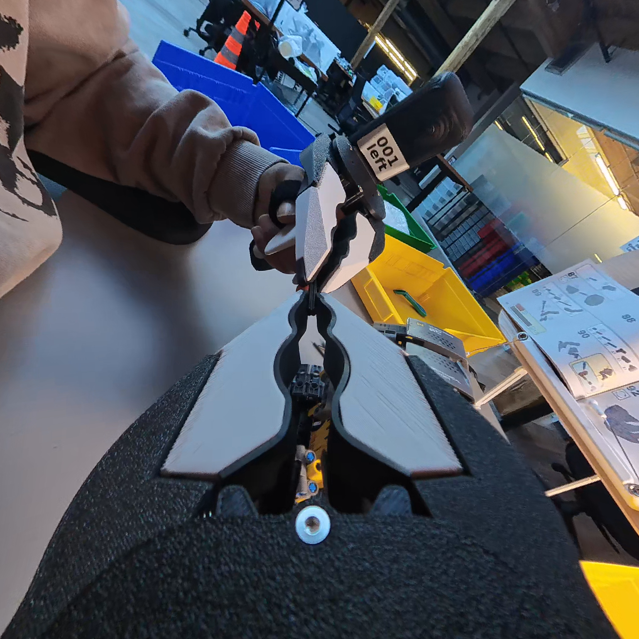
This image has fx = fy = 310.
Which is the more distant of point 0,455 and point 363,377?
Point 0,455
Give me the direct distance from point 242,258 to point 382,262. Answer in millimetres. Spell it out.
Two hundred ninety-seven millimetres
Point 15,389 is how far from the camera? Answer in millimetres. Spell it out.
One hundred eighty-eight millimetres
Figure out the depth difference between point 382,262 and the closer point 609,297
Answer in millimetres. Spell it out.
Two hundred six millimetres
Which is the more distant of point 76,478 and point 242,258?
Point 242,258
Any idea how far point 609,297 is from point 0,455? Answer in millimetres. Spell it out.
Six hundred four millimetres
